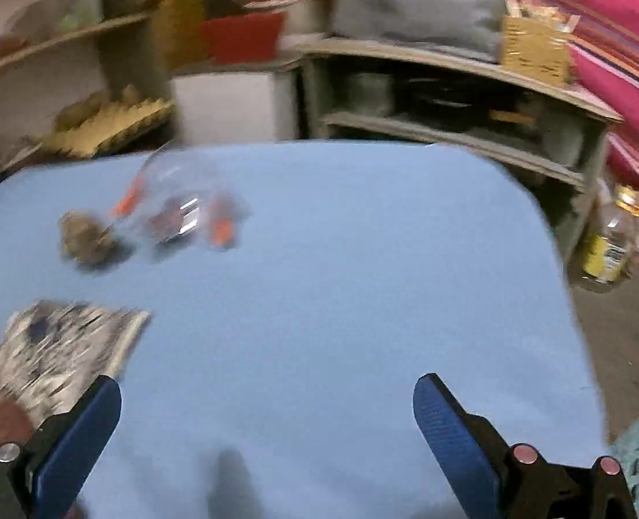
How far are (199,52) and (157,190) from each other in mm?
890

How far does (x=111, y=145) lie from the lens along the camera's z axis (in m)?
0.681

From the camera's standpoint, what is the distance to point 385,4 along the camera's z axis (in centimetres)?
72.3

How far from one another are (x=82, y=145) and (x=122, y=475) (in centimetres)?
77.8

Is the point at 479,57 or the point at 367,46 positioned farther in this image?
the point at 367,46

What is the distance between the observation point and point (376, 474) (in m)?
0.135

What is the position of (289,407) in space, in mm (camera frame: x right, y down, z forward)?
(-13, 71, 161)

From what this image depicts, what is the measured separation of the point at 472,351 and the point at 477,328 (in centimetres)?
1.8

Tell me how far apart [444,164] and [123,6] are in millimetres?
872

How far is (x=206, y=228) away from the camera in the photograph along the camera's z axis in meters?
0.252

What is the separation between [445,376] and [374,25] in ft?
3.088

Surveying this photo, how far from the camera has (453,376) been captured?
0.170 meters

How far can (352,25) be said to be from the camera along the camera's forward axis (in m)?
0.842

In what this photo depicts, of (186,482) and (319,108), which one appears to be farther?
(319,108)

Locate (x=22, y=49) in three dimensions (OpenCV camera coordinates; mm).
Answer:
(-556, -438, 426)

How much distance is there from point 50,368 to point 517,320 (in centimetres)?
28.1

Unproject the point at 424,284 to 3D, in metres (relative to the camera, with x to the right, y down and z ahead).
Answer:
(0.068, 0.015, 0.221)

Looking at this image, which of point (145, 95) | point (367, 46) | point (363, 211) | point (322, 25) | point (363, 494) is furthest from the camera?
point (322, 25)

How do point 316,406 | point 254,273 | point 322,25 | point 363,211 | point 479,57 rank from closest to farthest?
1. point 316,406
2. point 254,273
3. point 363,211
4. point 479,57
5. point 322,25

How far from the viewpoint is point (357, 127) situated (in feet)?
3.178

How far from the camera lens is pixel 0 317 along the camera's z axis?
0.198m

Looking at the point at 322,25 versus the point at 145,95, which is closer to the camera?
the point at 145,95

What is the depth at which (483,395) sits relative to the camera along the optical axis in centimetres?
16.1
